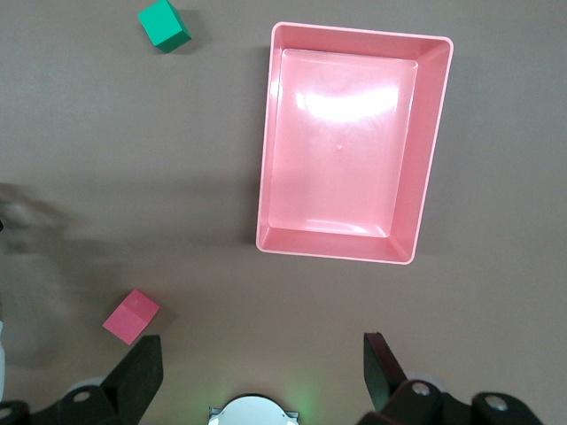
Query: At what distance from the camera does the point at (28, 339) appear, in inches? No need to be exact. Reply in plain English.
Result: Relative to the camera, the point at (28, 339) sits at a depth of 27 inches.
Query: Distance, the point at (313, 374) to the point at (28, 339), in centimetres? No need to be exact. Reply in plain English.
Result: From the point at (313, 374) to the point at (28, 339) it is 58 centimetres.
